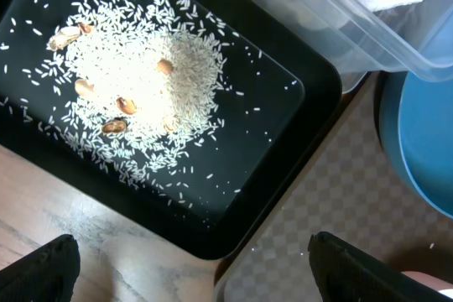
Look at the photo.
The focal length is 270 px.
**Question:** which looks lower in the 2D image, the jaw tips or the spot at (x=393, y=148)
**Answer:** the jaw tips

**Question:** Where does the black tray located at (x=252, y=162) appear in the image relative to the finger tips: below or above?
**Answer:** above

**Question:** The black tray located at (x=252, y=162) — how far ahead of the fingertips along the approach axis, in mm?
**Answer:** approx. 154 mm

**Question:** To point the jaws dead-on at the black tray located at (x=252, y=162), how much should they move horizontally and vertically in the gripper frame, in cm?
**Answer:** 5.7 cm right; 4.9 cm down

